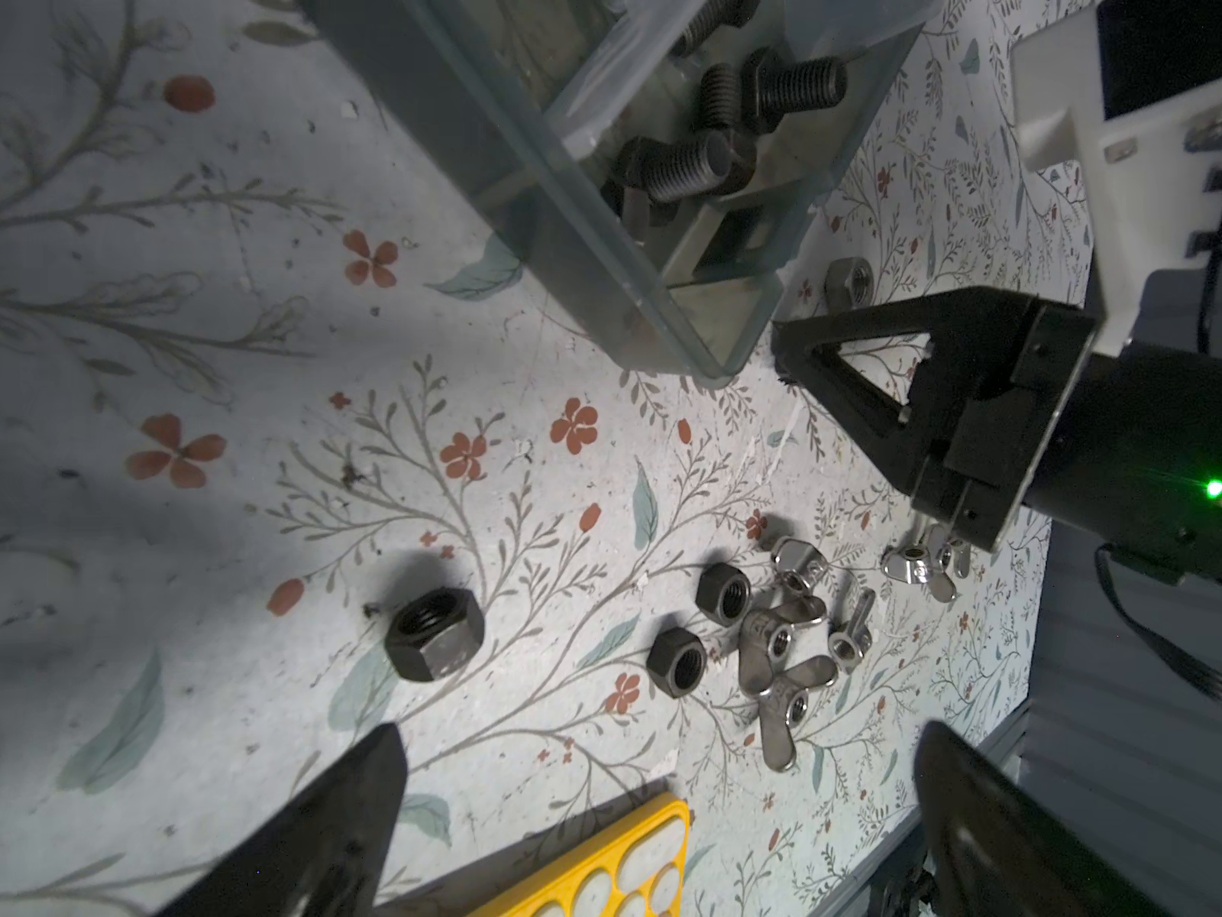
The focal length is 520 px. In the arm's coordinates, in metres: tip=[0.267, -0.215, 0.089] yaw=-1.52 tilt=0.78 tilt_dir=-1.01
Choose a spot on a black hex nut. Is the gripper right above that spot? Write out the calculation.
Black hex nut: at (437, 632)
Going straight down, the gripper lands at: (482, 619)
Error right in the picture ≈ -0.019 m
Error up in the picture ≈ 0.009 m, after correcting for the viewing angle (in raw pixels, the point is below the landing spot)
Picture right, in the arm's axes = (cos(yaw), sin(yaw)) = (cos(-1.52), sin(-1.52)) = (0.051, -0.999)
Picture up, in the arm's axes = (-sin(yaw), cos(yaw)) = (0.999, 0.051)
Move = error right × picture right + error up × picture up = -0.019 × (0.051, -0.999) + 0.009 × (0.999, 0.051) = (0.008, 0.019) m
Goal = tip + move = (0.267, -0.215) + (0.008, 0.019) = (0.275, -0.196) m
Distance to move = √(0.008² + 0.019²) = 0.021 m
Lined up (within 0.02 m)? 0.021 ≥ 0.02, so no
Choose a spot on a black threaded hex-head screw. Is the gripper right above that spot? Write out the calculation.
Black threaded hex-head screw: at (686, 170)
Going straight down, the gripper lands at: (482, 619)
Error right in the picture ≈ 0.048 m
Error up in the picture ≈ 0.120 m
Picture right, in the arm's axes = (cos(yaw), sin(yaw)) = (cos(-1.52), sin(-1.52)) = (0.051, -0.999)
Picture up, in the arm's axes = (-sin(yaw), cos(yaw)) = (0.999, 0.051)
Move = error right × picture right + error up × picture up = 0.048 × (0.051, -0.999) + 0.120 × (0.999, 0.051) = (0.122, -0.042) m
Goal = tip + move = (0.267, -0.215) + (0.122, -0.042) = (0.389, -0.257) m
Distance to move = √(0.122² + (-0.042)²) = 0.129 m
Lined up (within 0.02 m)? 0.129 ≥ 0.02, so no
